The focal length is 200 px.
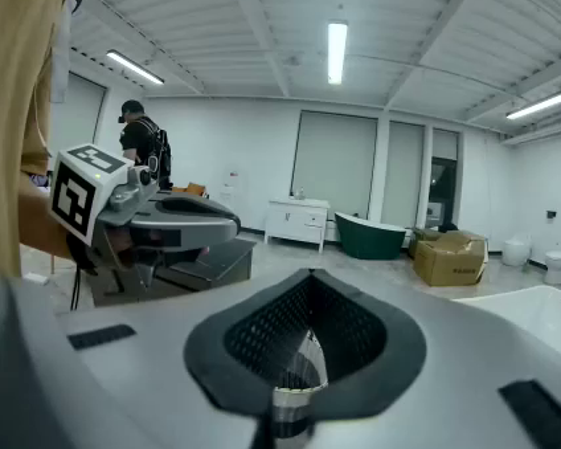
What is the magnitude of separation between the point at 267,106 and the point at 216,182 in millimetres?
1930

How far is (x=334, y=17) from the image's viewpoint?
131.8 cm

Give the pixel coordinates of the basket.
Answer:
(295, 394)

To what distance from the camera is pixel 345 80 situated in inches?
101.04

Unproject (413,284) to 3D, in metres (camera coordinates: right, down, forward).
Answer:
(1.672, 0.853, 2.288)

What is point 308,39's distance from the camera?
1.754 m

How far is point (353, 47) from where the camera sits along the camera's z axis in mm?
1727

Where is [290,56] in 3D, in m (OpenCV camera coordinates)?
(0.053, -1.928, 1.807)

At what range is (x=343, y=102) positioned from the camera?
3.082 metres

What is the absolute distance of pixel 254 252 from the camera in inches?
126.18

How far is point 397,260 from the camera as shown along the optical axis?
3.111 metres

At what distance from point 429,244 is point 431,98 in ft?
8.270

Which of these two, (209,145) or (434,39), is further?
(209,145)

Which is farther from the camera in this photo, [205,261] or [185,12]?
[185,12]

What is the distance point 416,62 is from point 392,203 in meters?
2.575

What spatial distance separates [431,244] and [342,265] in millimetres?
1328

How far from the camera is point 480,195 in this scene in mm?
2917

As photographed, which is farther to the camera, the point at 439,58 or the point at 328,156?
the point at 328,156
